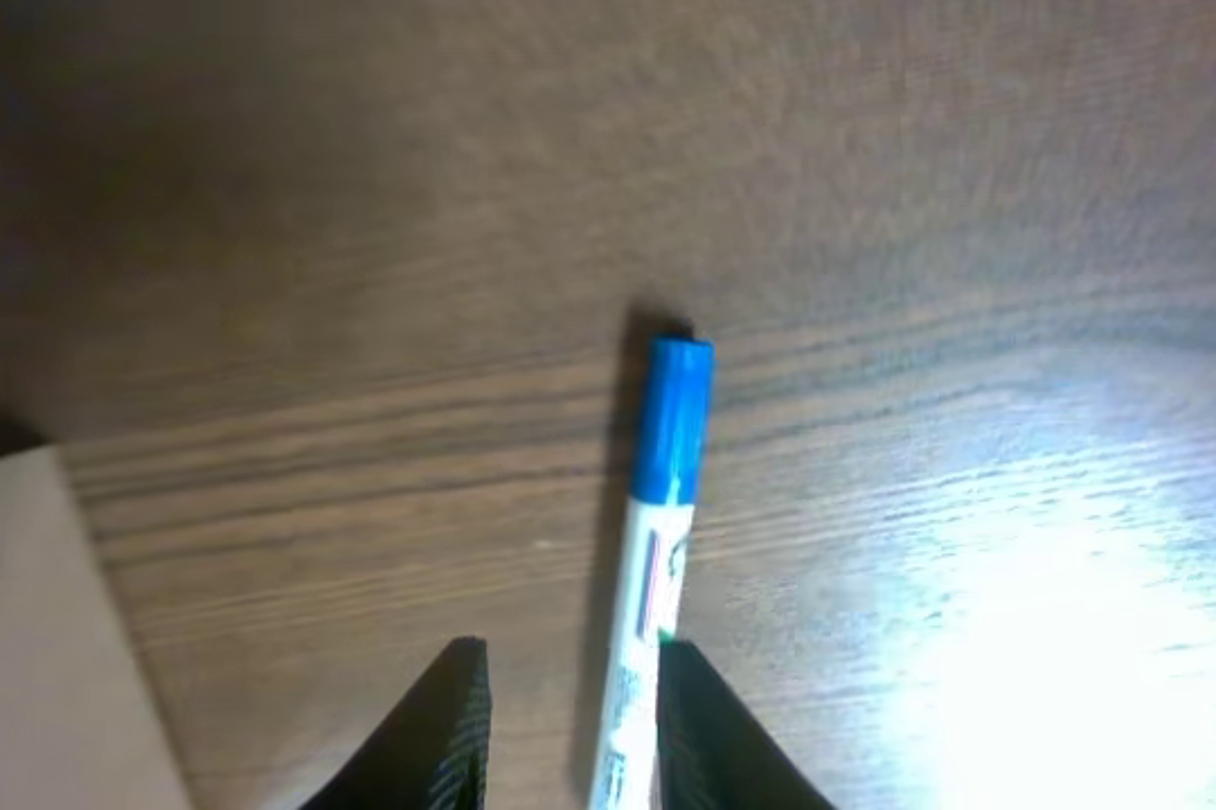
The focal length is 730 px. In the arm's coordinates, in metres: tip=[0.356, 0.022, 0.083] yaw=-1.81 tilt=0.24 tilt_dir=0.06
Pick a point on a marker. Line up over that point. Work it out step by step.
Marker: at (678, 381)
Spot straight below the gripper: (603, 469)
Offset right in the picture ≈ 0.018 m
Offset up in the picture ≈ 0.024 m
Picture right, in the arm's axes = (cos(yaw), sin(yaw)) = (cos(-1.81), sin(-1.81)) = (-0.237, -0.972)
Picture up, in the arm's axes = (-sin(yaw), cos(yaw)) = (0.972, -0.237)
Move = offset right · picture right + offset up · picture up = 0.018 · (-0.237, -0.972) + 0.024 · (0.972, -0.237) = (0.019, -0.023) m
Target = tip + move = (0.356, 0.022) + (0.019, -0.023) = (0.375, -0.001) m
Length of the move = √(0.019² + (-0.023)²) = 0.030 m
Lined up to begin with (within 0.02 m)? 0.030 ≥ 0.02, so no
